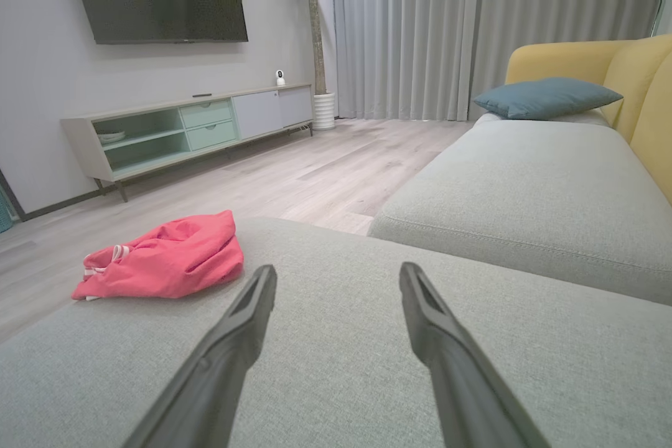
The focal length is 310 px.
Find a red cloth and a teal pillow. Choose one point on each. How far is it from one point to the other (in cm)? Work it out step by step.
Red cloth: at (185, 257), depth ≈ 37.4 cm
Teal pillow: at (547, 98), depth ≈ 131.8 cm
Offset in the image plane ≈ 130.9 cm
Depth offset = 131.8 - 37.4 = 94.4 cm
Total distance = √(offset in the image plane² + depth offset²) = √(130.9² + 94.4²) = 161.4 cm
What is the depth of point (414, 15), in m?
3.183
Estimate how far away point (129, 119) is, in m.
1.971
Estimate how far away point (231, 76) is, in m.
2.652
